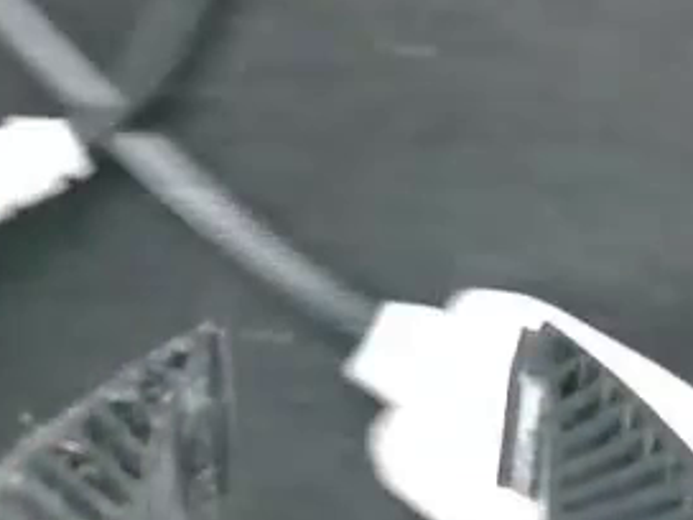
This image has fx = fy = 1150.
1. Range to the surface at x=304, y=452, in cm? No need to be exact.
15 cm
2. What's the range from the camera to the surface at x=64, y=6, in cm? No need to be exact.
15 cm
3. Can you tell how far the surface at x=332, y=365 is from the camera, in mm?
151 mm
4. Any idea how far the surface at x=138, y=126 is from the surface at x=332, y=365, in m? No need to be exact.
0.04 m
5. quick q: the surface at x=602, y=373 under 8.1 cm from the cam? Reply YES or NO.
NO
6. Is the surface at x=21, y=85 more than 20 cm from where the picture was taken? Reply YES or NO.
NO
